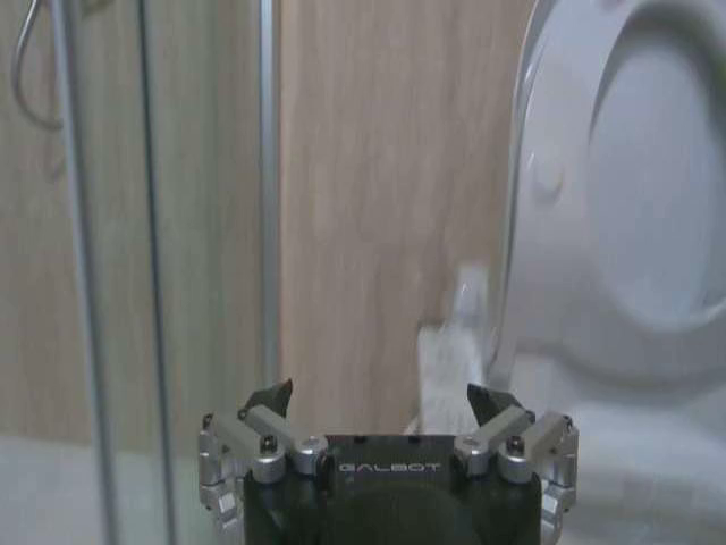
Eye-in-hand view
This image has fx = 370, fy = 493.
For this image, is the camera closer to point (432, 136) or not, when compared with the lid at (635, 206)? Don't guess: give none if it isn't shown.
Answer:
nope
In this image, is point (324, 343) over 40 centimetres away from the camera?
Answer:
yep
